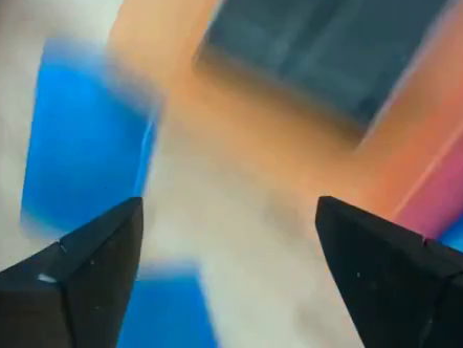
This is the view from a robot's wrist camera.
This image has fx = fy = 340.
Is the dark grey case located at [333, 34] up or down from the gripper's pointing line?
Up
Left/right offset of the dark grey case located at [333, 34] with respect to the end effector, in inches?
Right: 2.7 in
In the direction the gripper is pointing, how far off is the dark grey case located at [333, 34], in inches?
5.0 in
